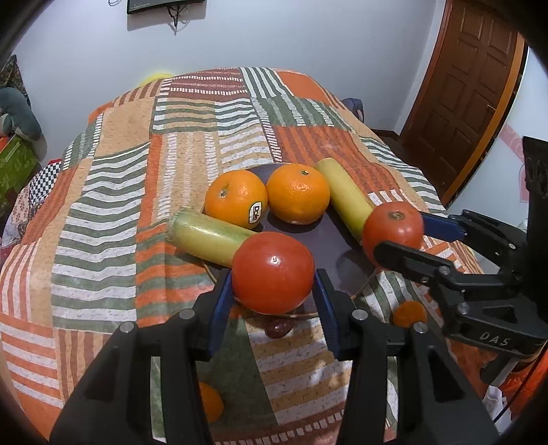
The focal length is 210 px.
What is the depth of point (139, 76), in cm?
75.5
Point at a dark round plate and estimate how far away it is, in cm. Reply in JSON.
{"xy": [328, 236], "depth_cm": 22.5}
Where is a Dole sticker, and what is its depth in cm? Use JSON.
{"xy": [255, 213], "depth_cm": 18.8}
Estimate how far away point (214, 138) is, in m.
0.330
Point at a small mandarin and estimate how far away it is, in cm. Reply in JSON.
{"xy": [409, 313], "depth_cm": 15.1}
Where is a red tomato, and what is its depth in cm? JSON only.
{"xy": [273, 273], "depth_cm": 9.9}
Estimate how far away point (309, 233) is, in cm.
22.6
